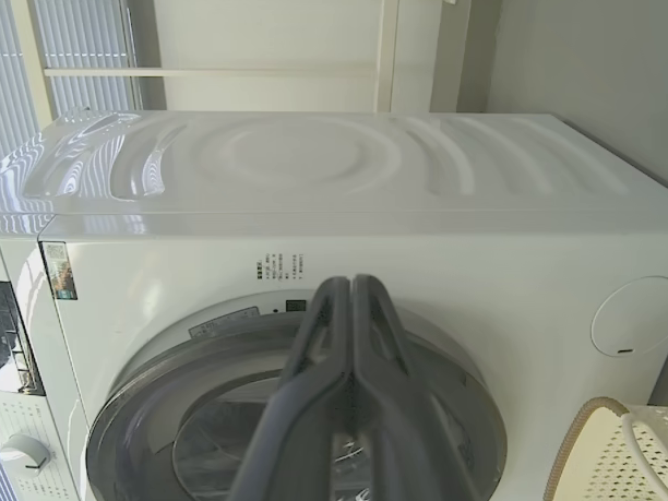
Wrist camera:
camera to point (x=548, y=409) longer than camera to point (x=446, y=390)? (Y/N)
Y
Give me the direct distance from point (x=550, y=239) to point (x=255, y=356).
about 0.287 m
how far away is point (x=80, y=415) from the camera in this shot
about 0.579 m
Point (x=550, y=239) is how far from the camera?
about 0.496 m
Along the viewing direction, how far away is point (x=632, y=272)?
about 0.524 m
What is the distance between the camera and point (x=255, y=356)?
about 0.496 m
